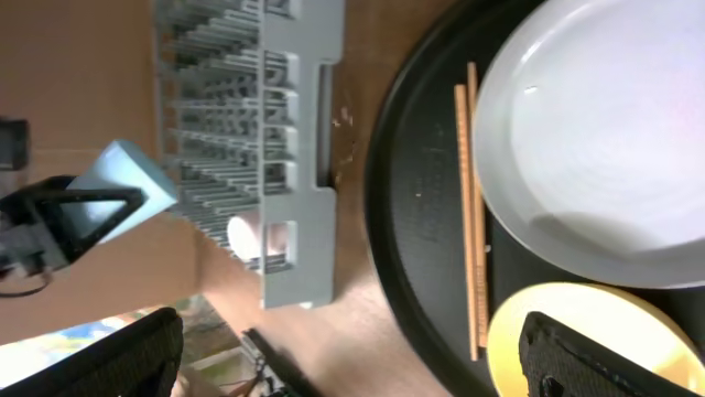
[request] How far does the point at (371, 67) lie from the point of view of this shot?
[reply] That's 39.3 cm.
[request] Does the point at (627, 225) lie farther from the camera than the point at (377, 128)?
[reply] No
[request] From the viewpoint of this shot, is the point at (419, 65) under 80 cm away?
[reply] Yes
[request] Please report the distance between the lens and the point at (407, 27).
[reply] I'd say 35.0 cm.
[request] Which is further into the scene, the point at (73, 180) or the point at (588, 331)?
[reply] That's the point at (73, 180).
